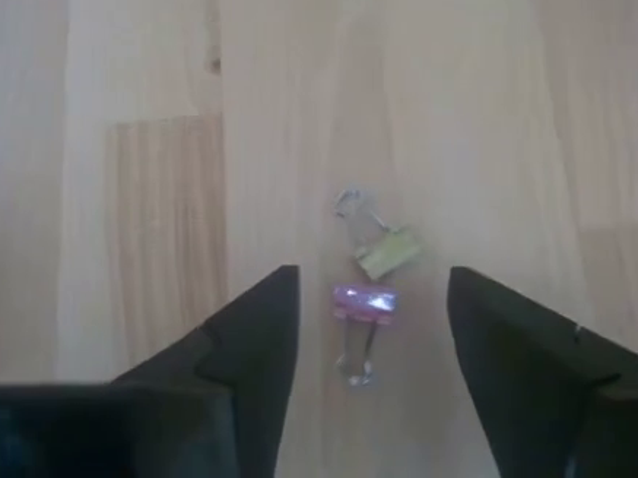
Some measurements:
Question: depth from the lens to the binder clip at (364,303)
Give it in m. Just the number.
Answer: 0.116

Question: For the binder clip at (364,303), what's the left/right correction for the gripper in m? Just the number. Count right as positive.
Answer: -0.004

